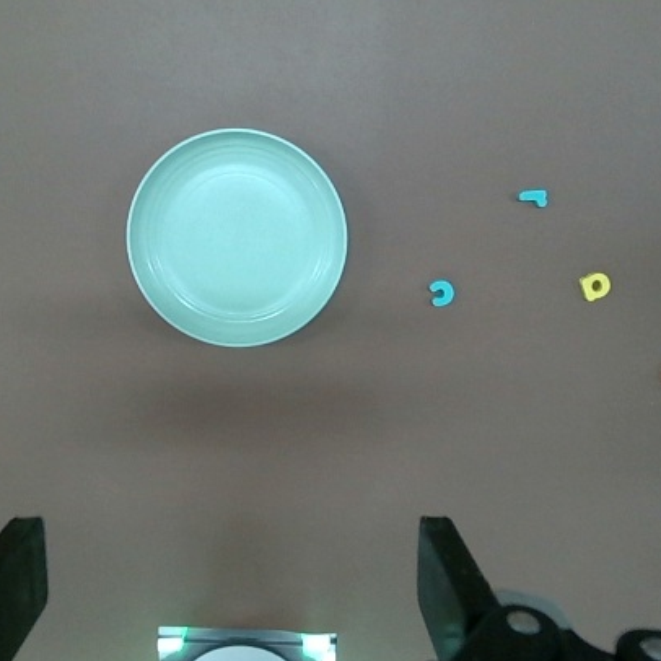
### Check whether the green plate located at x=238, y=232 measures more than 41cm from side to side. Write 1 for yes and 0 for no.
0

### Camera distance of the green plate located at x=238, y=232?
Around 58.5cm.

